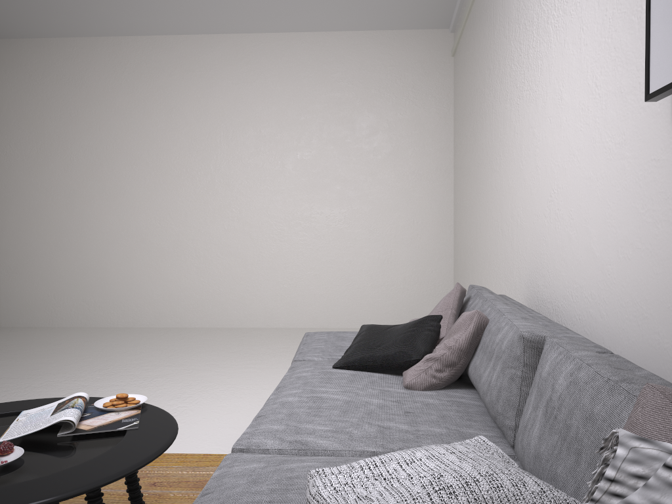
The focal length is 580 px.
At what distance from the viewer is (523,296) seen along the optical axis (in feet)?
9.99

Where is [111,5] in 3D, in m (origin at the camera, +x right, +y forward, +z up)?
(-2.35, 5.53, 2.35)

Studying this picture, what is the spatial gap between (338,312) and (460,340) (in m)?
4.28

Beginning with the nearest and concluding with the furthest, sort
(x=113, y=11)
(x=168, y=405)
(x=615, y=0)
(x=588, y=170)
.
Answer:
1. (x=615, y=0)
2. (x=588, y=170)
3. (x=168, y=405)
4. (x=113, y=11)

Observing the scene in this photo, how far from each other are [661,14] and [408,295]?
16.6 feet

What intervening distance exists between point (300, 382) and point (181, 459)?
2.76ft

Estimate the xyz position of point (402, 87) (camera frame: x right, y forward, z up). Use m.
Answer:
(0.47, 6.25, 1.77)

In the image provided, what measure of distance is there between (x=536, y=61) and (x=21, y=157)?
5.93 meters

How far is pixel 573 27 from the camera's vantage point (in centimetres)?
220

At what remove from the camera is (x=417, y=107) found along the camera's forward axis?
6.25 meters

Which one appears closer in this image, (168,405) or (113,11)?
(168,405)

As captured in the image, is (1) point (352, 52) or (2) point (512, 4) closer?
(2) point (512, 4)

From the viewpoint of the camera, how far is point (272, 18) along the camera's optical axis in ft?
19.3

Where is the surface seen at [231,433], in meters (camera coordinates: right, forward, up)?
(-0.66, 3.02, -0.94)

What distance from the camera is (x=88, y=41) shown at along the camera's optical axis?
21.0 feet

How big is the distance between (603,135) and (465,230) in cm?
341

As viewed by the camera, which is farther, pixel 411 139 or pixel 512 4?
pixel 411 139

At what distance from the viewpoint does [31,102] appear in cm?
646

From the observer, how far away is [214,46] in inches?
250

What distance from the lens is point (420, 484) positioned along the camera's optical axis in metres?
0.95

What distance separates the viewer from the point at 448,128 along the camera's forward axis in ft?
20.5

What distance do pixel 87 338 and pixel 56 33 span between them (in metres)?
3.31

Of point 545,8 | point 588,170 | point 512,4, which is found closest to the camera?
point 588,170
